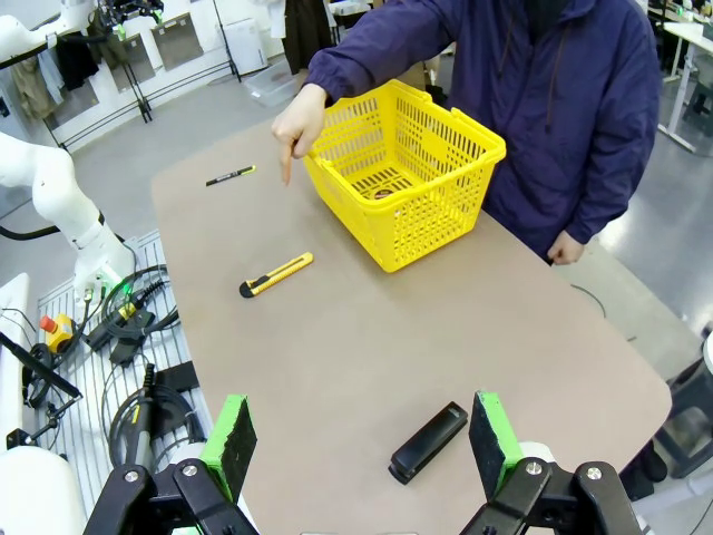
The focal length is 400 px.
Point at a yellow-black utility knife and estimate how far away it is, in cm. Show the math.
Position in the image: (275, 275)
Opposite edges: (240, 293), (313, 258)
Apparent span = sqrt((313 - 240)^2 + (293 - 258)^2) = 81 px
Actual span: about 14.5 cm
Depth = focal length * actual span / apparent span = 400 * 14.5 / 81 = 71.6 cm
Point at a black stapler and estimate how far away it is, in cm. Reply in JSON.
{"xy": [429, 443], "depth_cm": 45.4}
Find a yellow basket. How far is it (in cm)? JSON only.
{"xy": [403, 172], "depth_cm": 84.3}
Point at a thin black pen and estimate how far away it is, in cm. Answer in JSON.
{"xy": [231, 174], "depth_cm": 96.1}
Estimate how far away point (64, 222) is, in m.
0.76
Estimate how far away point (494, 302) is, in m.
0.62
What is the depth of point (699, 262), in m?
1.63
